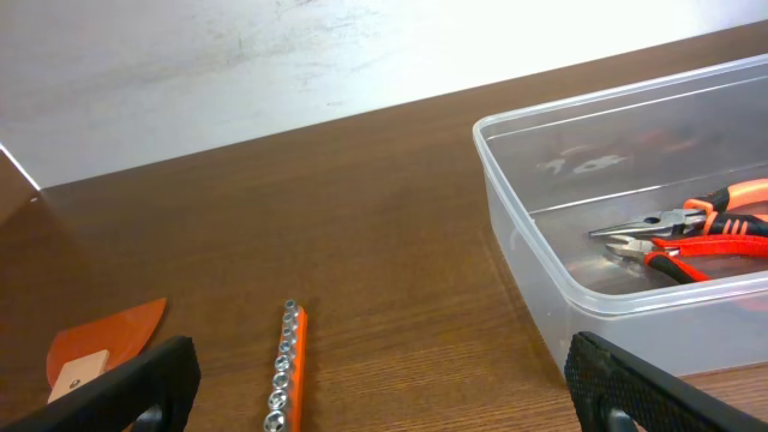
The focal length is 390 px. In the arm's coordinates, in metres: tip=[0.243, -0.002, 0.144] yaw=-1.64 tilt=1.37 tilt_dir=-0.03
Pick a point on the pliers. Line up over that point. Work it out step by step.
Pliers: pixel (700, 216)
Where the gripper would land: below the image
Error right in the image: about 0.215 m
Error up in the image: about 0.177 m
Image right, in the arm's axes = (cos(yaw), sin(yaw)) = (cos(-1.64), sin(-1.64)) = (-0.069, -0.998)
Image up, in the arm's axes = (-sin(yaw), cos(yaw)) = (0.998, -0.069)
Move = error right * image right + error up * image up = 0.215 * (-0.069, -0.998) + 0.177 * (0.998, -0.069) = (0.162, -0.227) m
New position = tip + move = (0.243, -0.002) + (0.162, -0.227) = (0.405, -0.229) m
Distance to move = sqrt(0.162^2 + (-0.227)^2) = 0.279 m
Already lined up (within 0.02 m)? 0.279 >= 0.02, so no
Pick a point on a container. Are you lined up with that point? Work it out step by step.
Container: pixel (598, 157)
Where the gripper would land: below the image
Error right in the image: about 0.158 m
Error up in the image: about 0.227 m
Image right, in the arm's axes = (cos(yaw), sin(yaw)) = (cos(-1.64), sin(-1.64)) = (-0.069, -0.998)
Image up, in the arm's axes = (-sin(yaw), cos(yaw)) = (0.998, -0.069)
Move = error right * image right + error up * image up = 0.158 * (-0.069, -0.998) + 0.227 * (0.998, -0.069) = (0.216, -0.173) m
New position = tip + move = (0.243, -0.002) + (0.216, -0.173) = (0.459, -0.175) m
Distance to move = sqrt(0.216^2 + (-0.173)^2) = 0.277 m
Lined up (within 0.02 m)? 0.277 >= 0.02, so no
